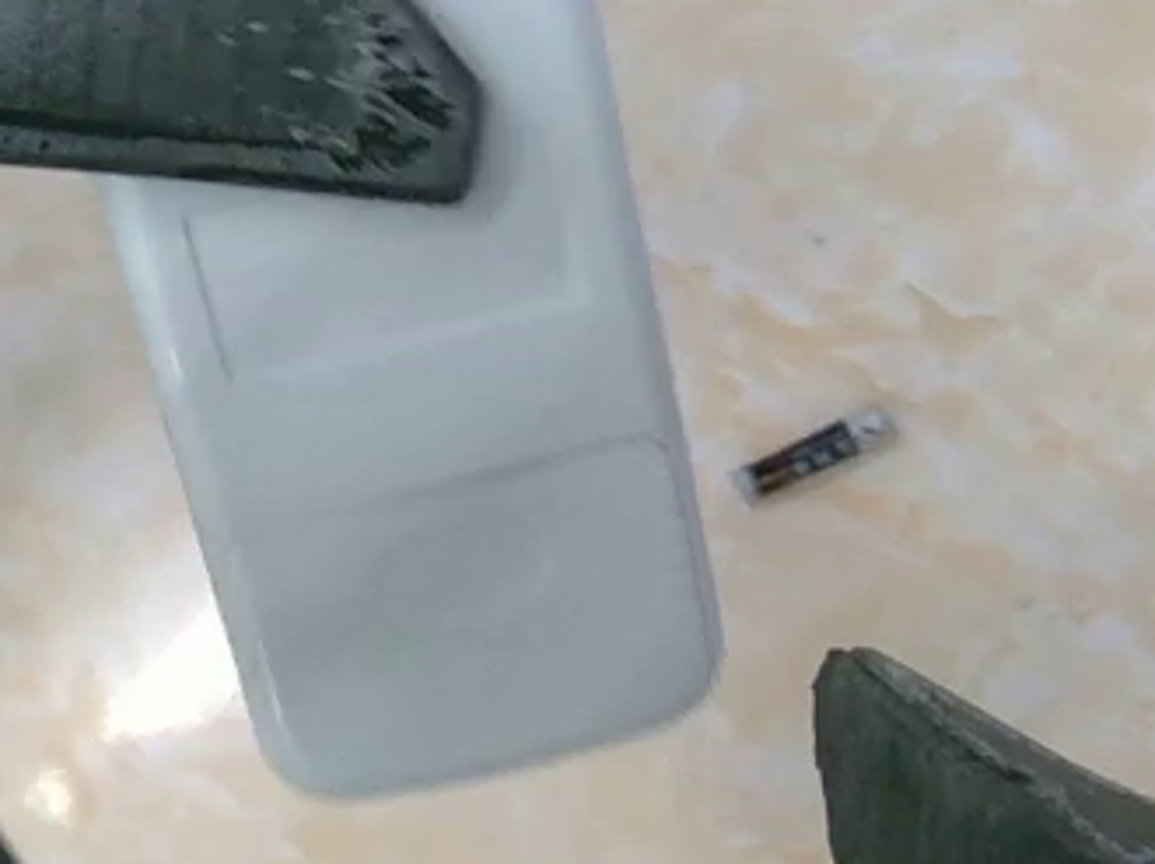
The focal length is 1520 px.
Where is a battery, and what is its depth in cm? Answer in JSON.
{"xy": [841, 442], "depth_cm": 40.6}
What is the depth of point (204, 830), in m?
0.441
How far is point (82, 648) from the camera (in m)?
0.470
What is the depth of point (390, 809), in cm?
42.4
